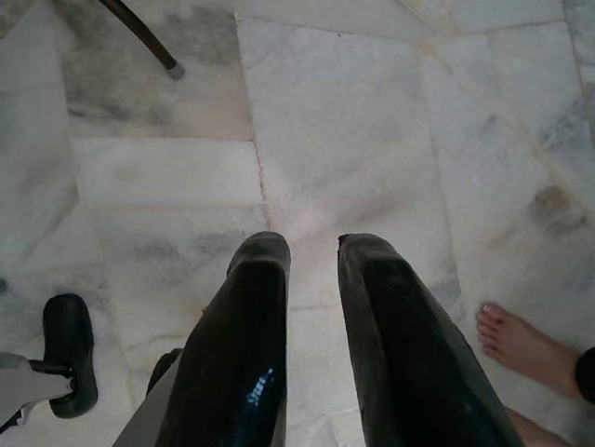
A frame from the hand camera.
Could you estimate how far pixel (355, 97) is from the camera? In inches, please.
I'd say 27.1 in.
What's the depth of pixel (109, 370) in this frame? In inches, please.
Close to 24.7 in.
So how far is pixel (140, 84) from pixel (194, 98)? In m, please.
About 0.097 m.
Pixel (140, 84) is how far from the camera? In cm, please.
Maybe 65.9 cm.
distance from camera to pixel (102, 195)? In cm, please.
Depth: 64.5 cm.
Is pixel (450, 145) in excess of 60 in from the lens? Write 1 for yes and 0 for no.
0
